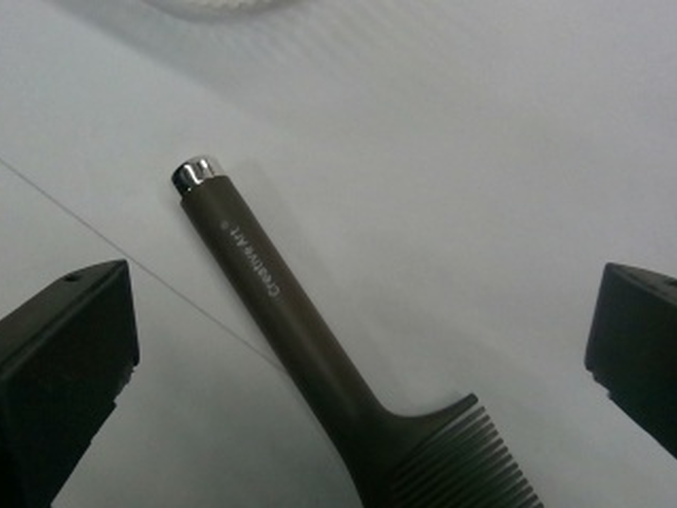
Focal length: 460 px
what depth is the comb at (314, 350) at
I'd estimate 14.4cm.
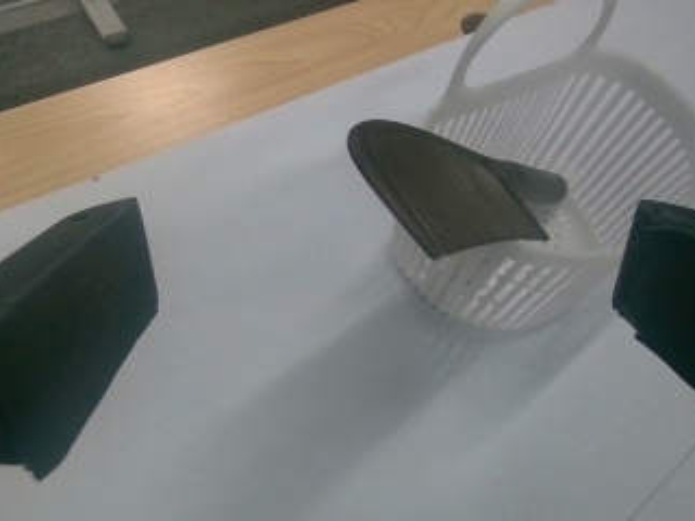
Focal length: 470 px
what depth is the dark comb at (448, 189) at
I'd estimate 14.3cm.
